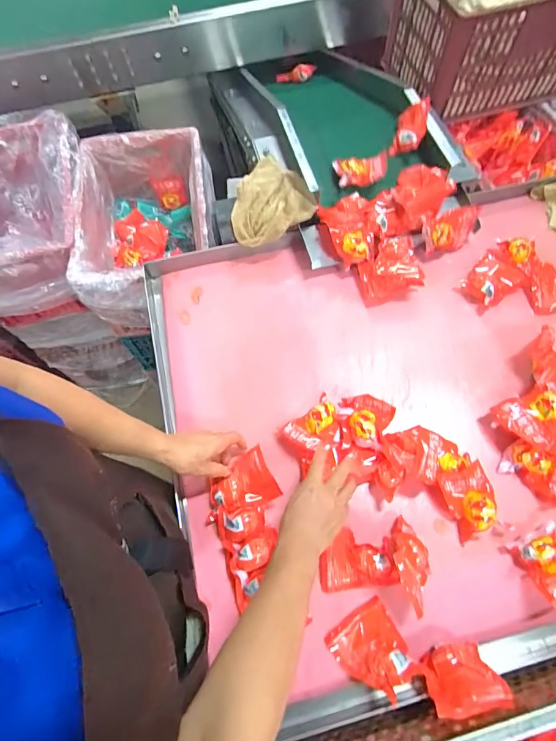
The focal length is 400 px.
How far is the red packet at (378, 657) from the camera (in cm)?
54.8
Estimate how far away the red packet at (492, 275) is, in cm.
79.2
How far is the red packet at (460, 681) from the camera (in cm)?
51.0
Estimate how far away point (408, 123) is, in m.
0.806
